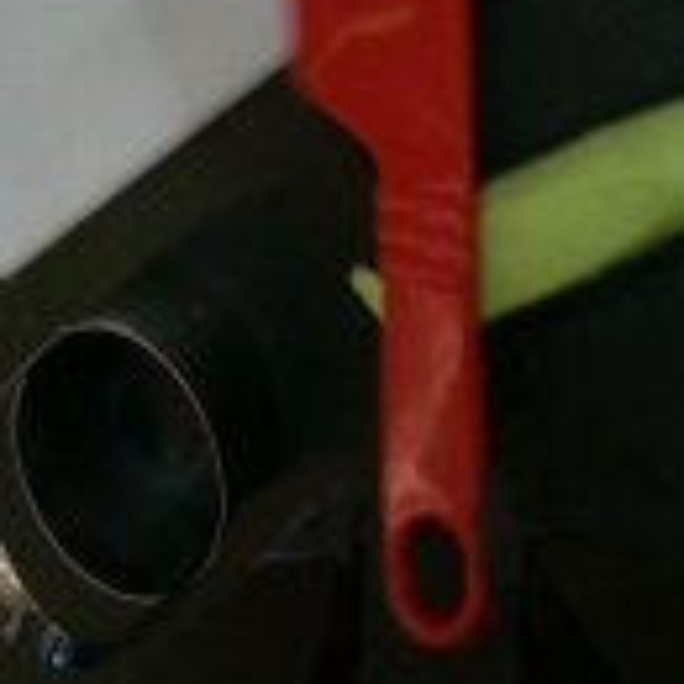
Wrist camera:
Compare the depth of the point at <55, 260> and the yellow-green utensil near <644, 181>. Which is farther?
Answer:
the point at <55, 260>
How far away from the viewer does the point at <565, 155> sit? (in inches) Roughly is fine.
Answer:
6 in
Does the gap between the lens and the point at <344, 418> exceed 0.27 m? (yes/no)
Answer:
no
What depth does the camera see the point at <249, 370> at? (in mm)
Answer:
195 mm
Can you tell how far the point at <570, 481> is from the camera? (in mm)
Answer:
182 mm
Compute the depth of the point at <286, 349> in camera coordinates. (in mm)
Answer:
195 mm
